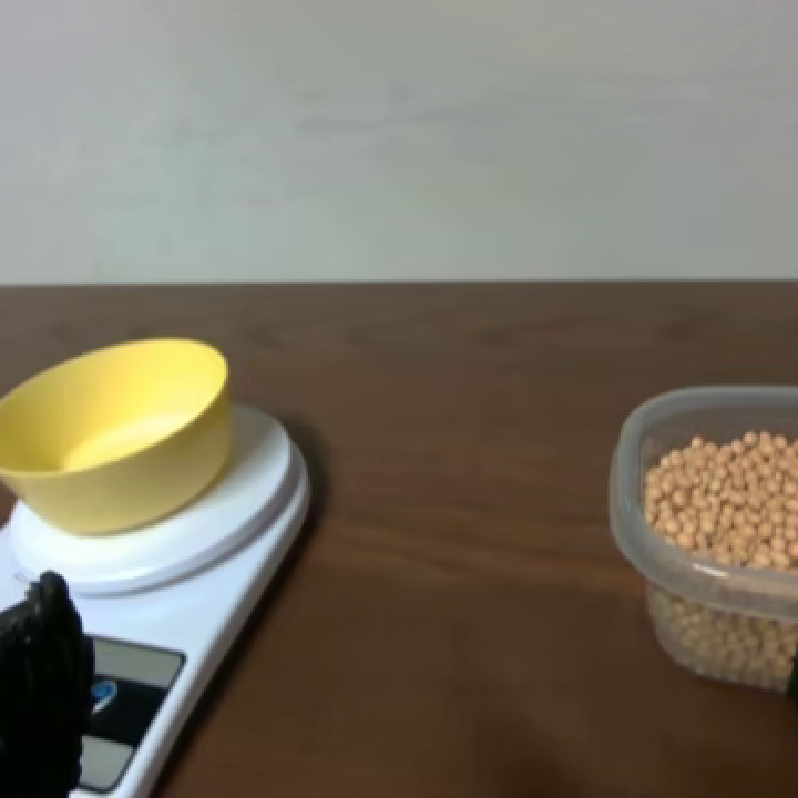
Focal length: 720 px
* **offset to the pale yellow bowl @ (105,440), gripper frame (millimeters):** 174 left, 109 down and 264 forward
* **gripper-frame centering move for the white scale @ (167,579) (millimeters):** 114 left and 128 down
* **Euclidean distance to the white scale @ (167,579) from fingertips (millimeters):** 245
